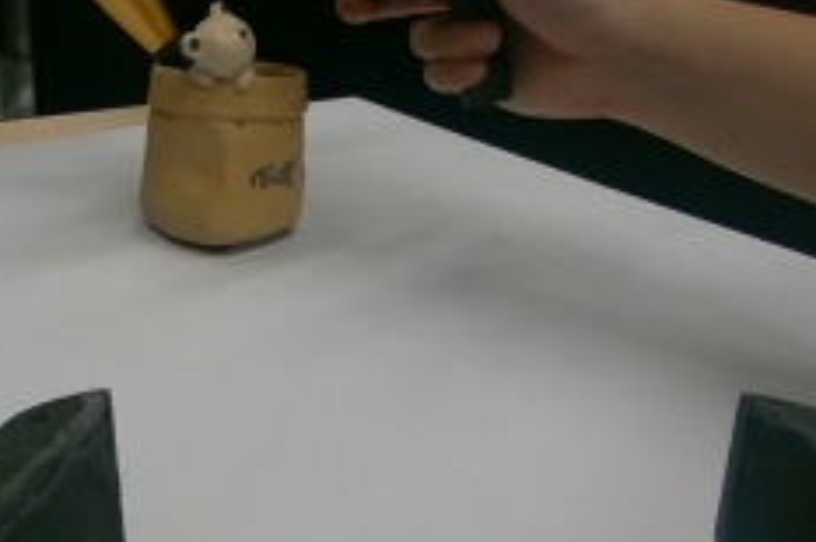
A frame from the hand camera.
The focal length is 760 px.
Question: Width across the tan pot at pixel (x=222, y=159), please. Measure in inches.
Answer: 2.9 in.

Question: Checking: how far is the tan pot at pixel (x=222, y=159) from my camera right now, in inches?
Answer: 13.6 in.

